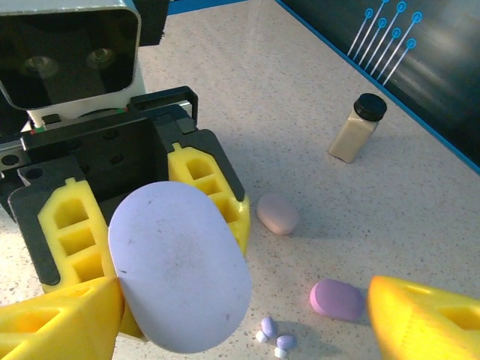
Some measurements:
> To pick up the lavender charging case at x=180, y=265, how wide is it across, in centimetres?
roughly 3.8 centimetres
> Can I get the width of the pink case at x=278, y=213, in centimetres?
roughly 6.0 centimetres
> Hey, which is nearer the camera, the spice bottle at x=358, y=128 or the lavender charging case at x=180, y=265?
the lavender charging case
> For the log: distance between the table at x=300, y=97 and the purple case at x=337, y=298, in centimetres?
roughly 36.2 centimetres
